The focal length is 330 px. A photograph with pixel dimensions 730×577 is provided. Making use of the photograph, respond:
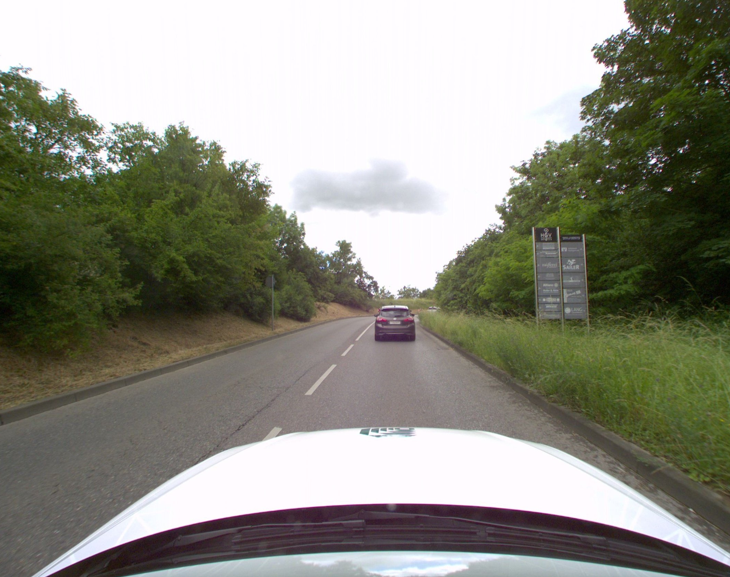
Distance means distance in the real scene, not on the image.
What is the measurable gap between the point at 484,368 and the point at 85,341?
973 centimetres

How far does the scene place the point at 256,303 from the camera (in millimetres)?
18958

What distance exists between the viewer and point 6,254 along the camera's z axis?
7369 millimetres

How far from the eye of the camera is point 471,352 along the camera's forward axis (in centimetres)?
926

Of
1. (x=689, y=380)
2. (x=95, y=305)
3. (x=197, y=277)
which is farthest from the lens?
(x=197, y=277)

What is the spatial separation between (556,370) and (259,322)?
17.5 metres

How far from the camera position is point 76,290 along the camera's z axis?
7830 mm

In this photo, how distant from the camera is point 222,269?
12094 mm

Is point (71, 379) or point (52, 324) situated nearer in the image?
point (71, 379)

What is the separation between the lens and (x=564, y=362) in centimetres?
434

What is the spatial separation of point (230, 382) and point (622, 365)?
21.5ft

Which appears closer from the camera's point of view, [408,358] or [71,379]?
[71,379]

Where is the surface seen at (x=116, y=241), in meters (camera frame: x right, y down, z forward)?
(-6.91, -1.28, 9.83)

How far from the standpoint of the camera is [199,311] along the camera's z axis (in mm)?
15695

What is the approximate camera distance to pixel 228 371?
7.90 meters

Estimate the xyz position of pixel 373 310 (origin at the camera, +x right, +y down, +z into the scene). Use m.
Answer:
(1.54, 3.46, 52.37)

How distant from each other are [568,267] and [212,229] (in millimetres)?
12763

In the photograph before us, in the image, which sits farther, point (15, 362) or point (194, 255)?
point (194, 255)

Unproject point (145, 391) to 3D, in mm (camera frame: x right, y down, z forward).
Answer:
(-3887, 1825, 6124)

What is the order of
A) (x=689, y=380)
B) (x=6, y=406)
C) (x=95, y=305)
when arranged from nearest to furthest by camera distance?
1. (x=689, y=380)
2. (x=6, y=406)
3. (x=95, y=305)

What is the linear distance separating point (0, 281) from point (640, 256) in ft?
59.7

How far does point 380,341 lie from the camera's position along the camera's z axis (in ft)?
46.5

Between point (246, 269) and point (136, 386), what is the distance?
8.17 meters
